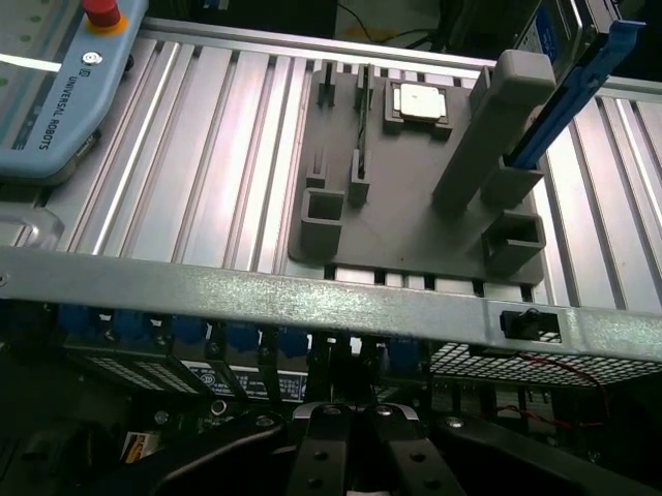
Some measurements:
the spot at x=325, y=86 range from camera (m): 0.377
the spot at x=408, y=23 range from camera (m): 1.477
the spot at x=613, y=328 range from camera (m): 0.131
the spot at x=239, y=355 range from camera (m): 0.162
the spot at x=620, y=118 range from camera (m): 0.436
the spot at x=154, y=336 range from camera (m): 0.157
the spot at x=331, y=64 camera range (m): 0.384
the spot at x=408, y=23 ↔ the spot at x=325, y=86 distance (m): 1.328
